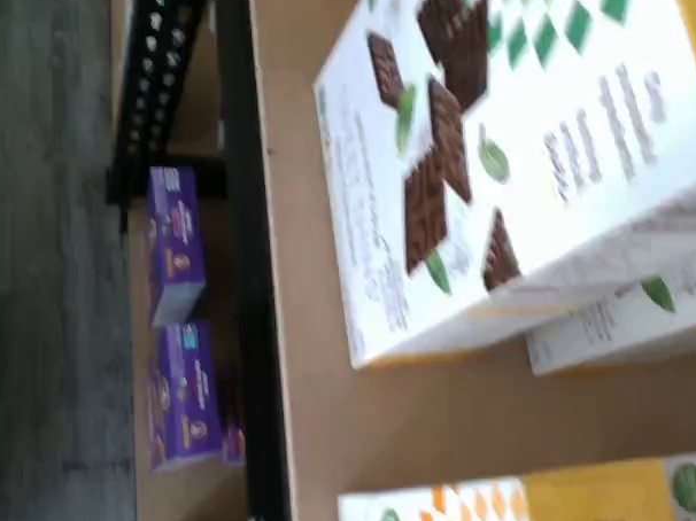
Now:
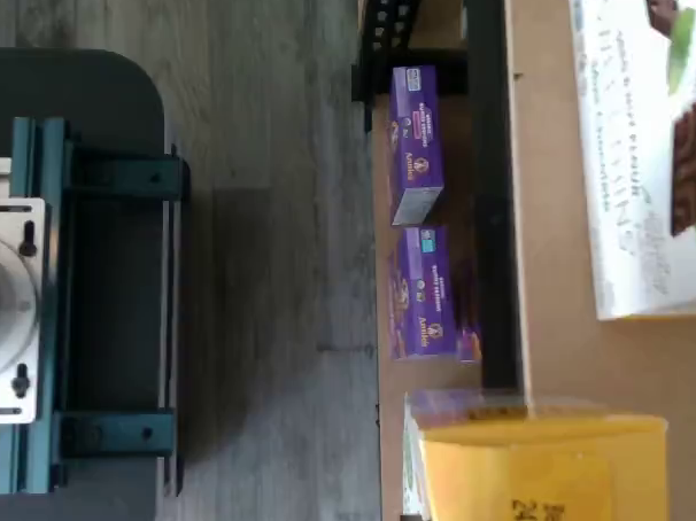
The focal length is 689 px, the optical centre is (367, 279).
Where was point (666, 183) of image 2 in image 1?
[401, 230]
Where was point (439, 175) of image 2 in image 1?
[200, 271]
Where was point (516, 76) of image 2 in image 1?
[269, 151]
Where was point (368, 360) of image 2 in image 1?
[124, 476]
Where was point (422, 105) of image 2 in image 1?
[181, 203]
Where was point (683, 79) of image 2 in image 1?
[409, 142]
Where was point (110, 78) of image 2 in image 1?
out of view
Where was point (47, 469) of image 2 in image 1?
out of view
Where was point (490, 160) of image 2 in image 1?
[250, 229]
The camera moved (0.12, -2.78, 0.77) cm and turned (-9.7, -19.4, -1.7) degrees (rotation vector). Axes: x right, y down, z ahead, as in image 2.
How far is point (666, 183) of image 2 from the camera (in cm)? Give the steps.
Match in image 1: (401, 230)
Lens distortion: small
Corrected for the turn = (401, 230) rotated by (9.7, 19.4, 1.7) degrees = (657, 105)
Shift in y = 105 - 183 = -78 px
Pixels from centre = 105 - 279 = -174 px
Depth = (focal length × move down - pixels from centre × move ahead) / shift = (689 × (-2.78) - (-174) × 0.77) / (-78) = (-1915.42 - (-133.98)) / (-78) = -1781.44 / (-78) = 22.8 cm
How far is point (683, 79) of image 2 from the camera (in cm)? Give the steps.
Match in image 1: (409, 142)
Lens distortion: small
Corrected for the turn = (409, 142) rotated by (9.7, 19.4, 1.7) degrees = (674, 1)
Shift in y = 1 - 79 = -78 px
Pixels from centre = 1 - 279 = -278 px
Depth = (focal length × move down - pixels from centre × move ahead) / shift = (689 × (-2.78) - (-278) × 0.77) / (-78) = (-1915.42 - (-214.06)) / (-78) = -1701.36 / (-78) = 21.8 cm
